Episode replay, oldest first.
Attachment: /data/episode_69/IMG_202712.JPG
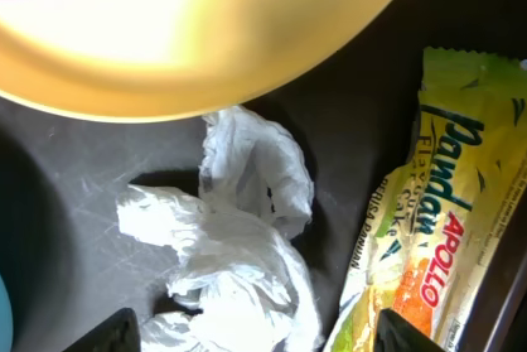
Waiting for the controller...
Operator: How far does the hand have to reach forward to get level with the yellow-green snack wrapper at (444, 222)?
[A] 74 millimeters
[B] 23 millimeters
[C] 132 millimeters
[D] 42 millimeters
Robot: D
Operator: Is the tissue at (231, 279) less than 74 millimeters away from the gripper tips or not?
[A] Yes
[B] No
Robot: A
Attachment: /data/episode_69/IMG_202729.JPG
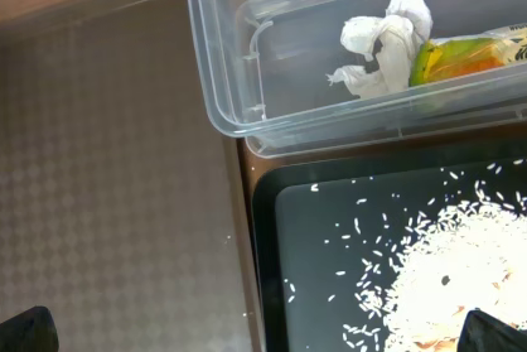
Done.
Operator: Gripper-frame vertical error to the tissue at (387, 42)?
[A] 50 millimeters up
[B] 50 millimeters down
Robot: A
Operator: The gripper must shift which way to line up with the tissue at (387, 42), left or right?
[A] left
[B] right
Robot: B
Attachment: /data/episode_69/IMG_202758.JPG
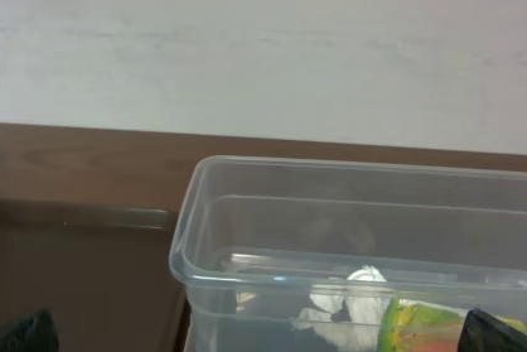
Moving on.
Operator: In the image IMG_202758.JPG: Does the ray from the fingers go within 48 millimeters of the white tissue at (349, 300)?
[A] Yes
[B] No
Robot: B
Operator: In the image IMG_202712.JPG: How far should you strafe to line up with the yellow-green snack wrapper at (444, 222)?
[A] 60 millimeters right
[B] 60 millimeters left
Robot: A
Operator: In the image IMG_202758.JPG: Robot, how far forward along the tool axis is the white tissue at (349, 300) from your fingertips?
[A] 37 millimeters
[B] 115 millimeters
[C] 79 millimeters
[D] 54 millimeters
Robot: B
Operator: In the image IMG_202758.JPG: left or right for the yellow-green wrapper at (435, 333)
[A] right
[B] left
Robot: A
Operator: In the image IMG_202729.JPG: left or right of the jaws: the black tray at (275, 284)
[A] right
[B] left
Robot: A
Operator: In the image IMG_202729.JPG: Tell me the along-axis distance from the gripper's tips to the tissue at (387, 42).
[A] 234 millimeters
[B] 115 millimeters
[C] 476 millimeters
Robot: A
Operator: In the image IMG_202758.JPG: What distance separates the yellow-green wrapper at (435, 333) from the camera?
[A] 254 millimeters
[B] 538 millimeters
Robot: A
